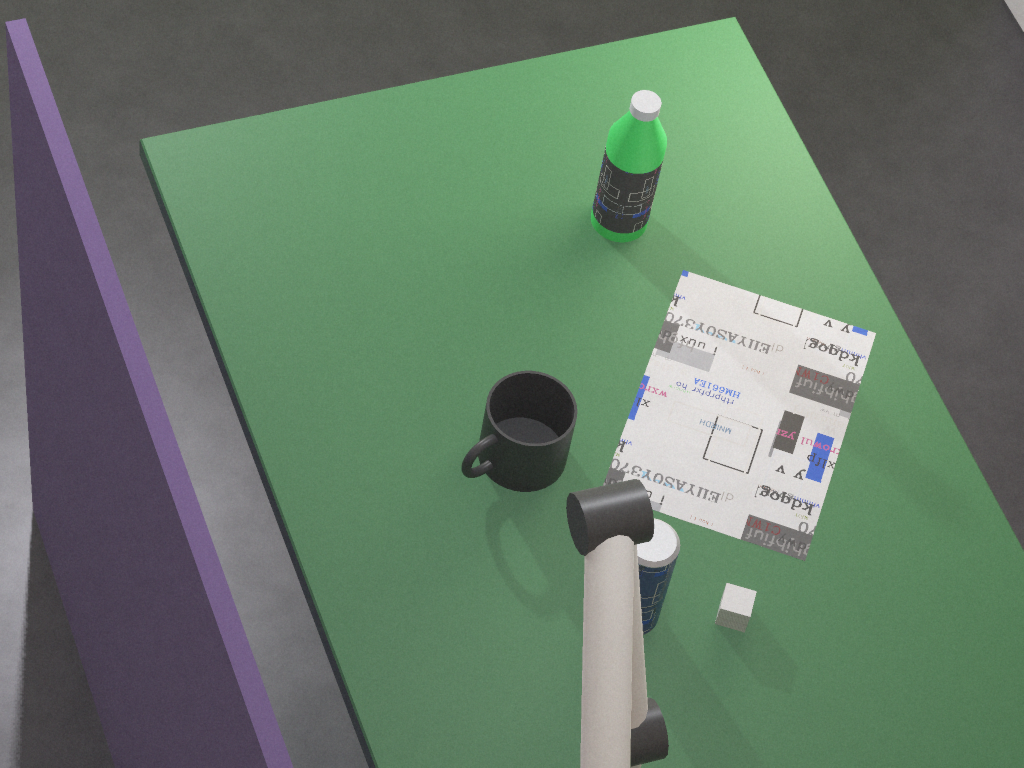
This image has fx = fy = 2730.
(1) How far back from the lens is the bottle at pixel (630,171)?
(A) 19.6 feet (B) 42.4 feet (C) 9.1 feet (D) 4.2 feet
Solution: C
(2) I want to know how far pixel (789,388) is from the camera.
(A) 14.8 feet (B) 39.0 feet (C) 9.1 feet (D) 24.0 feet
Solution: C
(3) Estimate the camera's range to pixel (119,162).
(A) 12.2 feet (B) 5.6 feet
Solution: A
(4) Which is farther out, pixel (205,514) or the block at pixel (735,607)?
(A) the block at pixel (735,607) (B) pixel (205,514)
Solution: B
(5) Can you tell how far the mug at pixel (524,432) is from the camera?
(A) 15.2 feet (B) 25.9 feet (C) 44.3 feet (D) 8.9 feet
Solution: D
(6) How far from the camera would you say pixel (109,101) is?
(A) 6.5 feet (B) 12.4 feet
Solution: B
